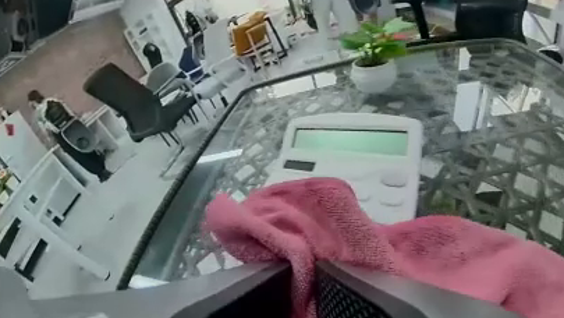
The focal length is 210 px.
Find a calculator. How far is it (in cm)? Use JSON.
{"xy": [354, 158], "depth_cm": 16.3}
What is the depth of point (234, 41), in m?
2.333
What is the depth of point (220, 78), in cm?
166.3
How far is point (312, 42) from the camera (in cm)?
337.1
